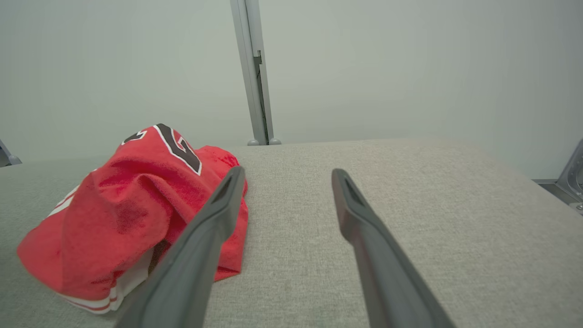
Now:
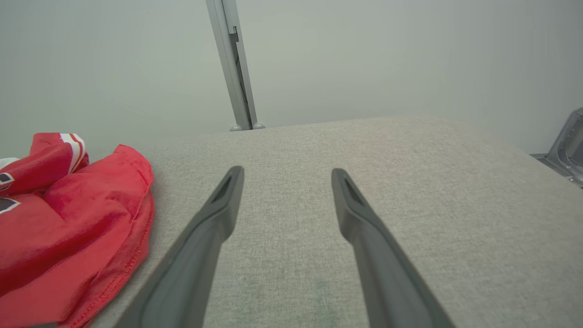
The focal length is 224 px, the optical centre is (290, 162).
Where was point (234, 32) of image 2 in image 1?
[258, 55]
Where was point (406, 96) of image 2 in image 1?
[416, 119]
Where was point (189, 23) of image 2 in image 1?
[218, 46]
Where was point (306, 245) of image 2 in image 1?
[325, 249]
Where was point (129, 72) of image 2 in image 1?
[160, 86]
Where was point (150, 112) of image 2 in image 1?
[175, 124]
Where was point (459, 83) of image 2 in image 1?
[468, 108]
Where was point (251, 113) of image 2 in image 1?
[269, 129]
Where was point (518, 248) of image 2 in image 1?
[512, 261]
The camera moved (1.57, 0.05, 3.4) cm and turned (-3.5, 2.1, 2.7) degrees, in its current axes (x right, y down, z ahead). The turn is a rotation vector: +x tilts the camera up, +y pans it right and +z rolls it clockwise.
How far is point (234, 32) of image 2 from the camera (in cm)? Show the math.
In image 1: (258, 55)
Lens distortion: small
Corrected for the turn = (258, 55) rotated by (3.5, -2.1, -2.7) degrees = (243, 39)
Parallax in x = 243 − 234 = 9 px, too small to triangulate
Depth ≈ 53.6 cm
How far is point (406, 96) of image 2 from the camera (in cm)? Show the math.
In image 1: (416, 119)
Lens distortion: small
Corrected for the turn = (416, 119) rotated by (3.5, -2.1, -2.7) degrees = (405, 100)
Parallax in y = 100 − 96 = 4 px, too small to triangulate
Depth ≈ 61.7 cm
